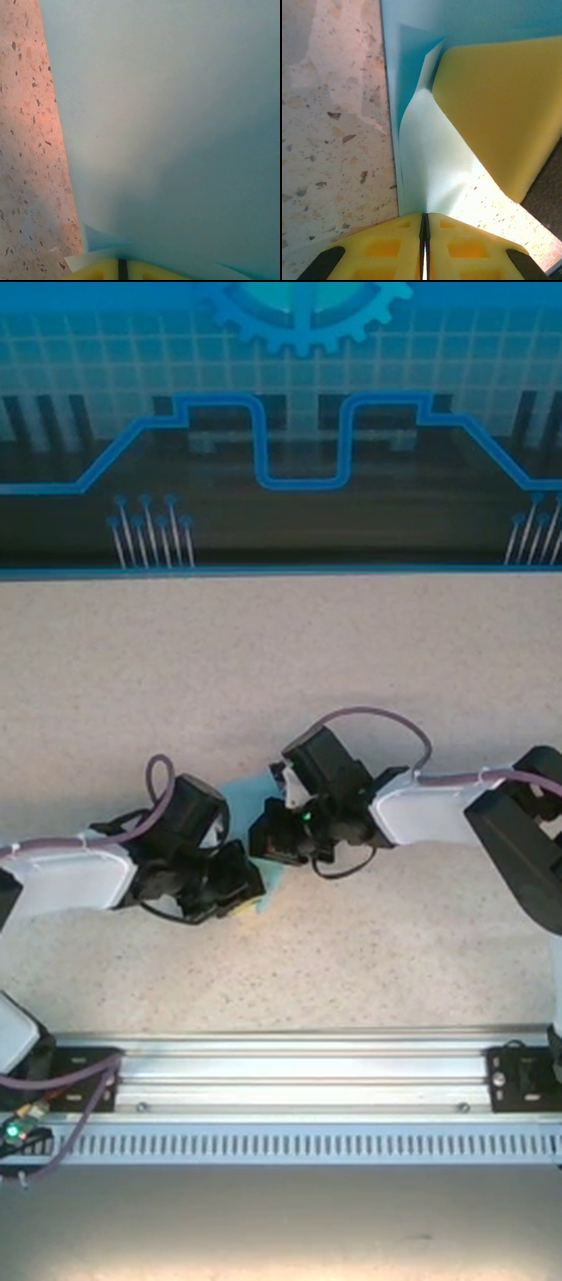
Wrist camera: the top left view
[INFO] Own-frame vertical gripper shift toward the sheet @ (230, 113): Up.
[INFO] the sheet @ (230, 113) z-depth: 2.5 inches.
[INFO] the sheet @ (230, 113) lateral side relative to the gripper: Right.
